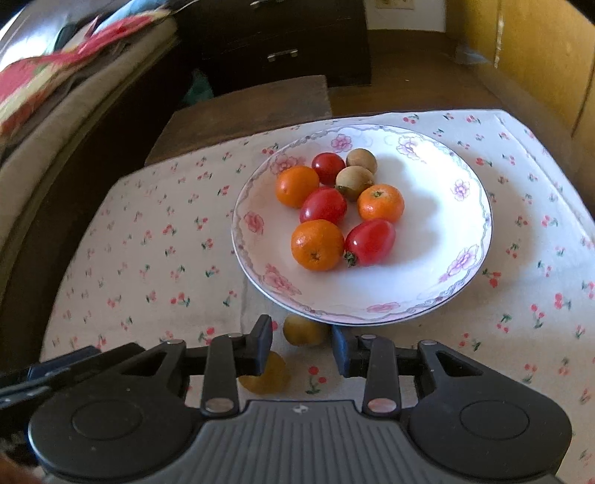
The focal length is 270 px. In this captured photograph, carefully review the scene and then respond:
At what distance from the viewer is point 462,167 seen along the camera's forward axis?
0.180 meters

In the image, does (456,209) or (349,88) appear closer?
(456,209)

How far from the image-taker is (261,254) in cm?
19.1

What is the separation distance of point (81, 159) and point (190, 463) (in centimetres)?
47.9

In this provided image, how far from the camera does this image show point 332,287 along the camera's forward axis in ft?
0.588

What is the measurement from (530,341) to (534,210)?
12.1 centimetres

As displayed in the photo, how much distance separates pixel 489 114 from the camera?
25.2cm

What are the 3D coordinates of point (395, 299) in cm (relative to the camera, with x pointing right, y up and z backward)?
(5.8, -2.4, -15.9)

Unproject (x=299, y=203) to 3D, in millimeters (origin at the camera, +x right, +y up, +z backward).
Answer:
(0, 43, -210)

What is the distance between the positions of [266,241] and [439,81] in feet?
3.326

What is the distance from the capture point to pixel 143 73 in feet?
1.512

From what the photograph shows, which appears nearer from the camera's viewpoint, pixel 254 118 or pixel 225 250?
pixel 225 250

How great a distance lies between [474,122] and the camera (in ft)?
0.817

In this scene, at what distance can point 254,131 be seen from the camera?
32.0cm

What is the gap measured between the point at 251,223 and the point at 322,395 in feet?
0.424

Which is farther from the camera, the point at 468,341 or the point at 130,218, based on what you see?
the point at 130,218

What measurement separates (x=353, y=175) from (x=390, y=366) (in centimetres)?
15.9

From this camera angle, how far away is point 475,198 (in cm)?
16.7

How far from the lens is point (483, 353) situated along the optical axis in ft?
0.462

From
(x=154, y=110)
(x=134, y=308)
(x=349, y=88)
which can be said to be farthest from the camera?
(x=349, y=88)

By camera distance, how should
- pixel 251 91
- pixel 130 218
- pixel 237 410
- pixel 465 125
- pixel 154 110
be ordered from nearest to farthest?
pixel 237 410, pixel 465 125, pixel 130 218, pixel 251 91, pixel 154 110

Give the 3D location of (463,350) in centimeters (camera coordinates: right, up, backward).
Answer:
(10.3, -5.7, -14.6)

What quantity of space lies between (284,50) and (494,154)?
0.760m
